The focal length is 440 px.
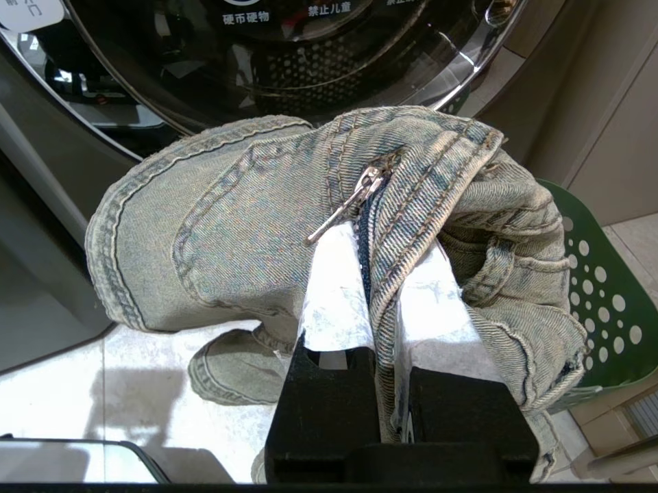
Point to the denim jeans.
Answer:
(238, 225)

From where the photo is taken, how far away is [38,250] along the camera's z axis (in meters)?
0.576

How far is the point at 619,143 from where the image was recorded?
65.0 cm

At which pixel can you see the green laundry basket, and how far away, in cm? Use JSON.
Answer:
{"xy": [595, 301], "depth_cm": 53.2}

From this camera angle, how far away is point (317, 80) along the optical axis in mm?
450

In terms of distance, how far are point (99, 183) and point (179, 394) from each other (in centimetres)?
38.7

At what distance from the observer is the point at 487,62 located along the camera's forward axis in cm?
47.9

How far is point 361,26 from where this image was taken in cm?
41.6

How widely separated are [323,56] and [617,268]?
0.399 meters

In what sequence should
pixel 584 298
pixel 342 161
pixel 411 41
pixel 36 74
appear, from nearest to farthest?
pixel 342 161 → pixel 36 74 → pixel 411 41 → pixel 584 298

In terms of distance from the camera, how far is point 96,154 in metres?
0.444

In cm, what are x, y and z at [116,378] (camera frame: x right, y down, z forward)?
(-34.9, 21.6, 73.1)

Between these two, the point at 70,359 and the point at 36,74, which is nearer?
the point at 36,74

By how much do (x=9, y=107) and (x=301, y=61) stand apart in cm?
26.2

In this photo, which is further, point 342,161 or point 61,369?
point 61,369

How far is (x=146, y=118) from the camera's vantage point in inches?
16.55

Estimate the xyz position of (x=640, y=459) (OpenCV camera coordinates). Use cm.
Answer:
(34.4, 23.6, 47.8)

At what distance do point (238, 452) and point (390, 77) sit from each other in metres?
0.564

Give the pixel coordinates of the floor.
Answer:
(185, 383)

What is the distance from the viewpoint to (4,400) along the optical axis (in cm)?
70.6
